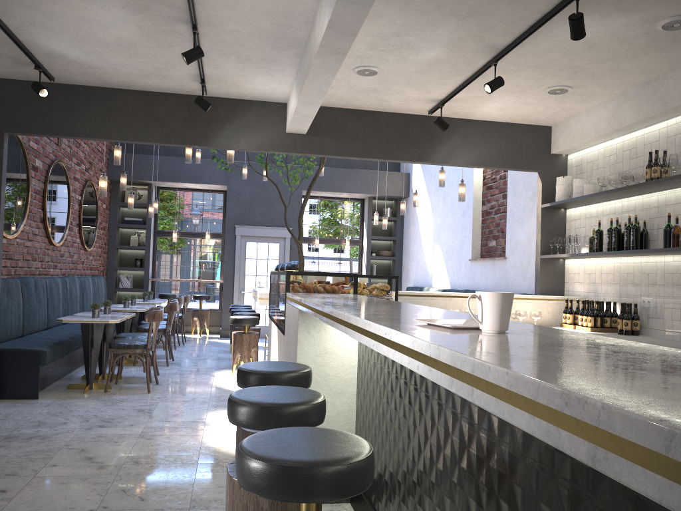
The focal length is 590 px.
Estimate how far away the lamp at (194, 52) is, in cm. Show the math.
Edges: (184, 60), (201, 48)
Real size ≈ 15.0 cm
Size in pixels = sqrt((201 - 184)^2 + (60 - 48)^2) = 21 px
Distance from the camera = focal length * real size / size in pixels = 590 * 15.0 / 21 = 421.4 cm
